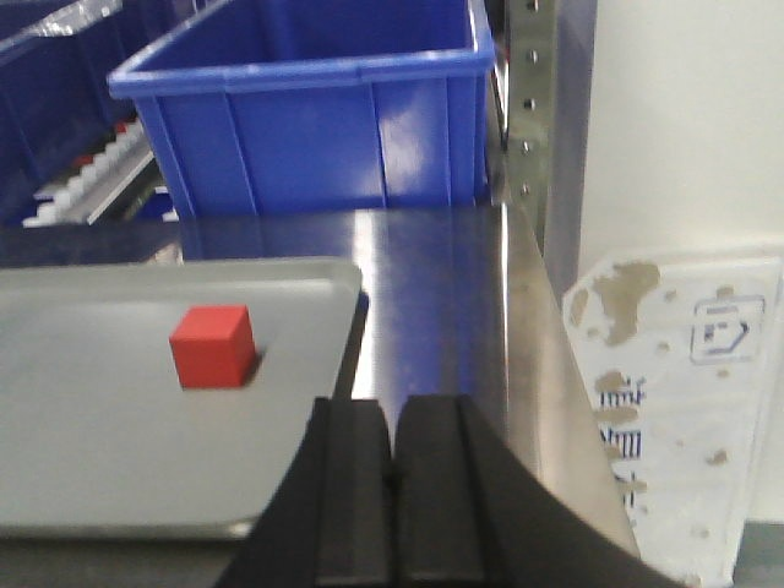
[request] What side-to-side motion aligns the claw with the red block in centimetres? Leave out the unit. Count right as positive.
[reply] -10
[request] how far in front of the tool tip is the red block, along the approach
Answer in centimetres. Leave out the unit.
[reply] 20
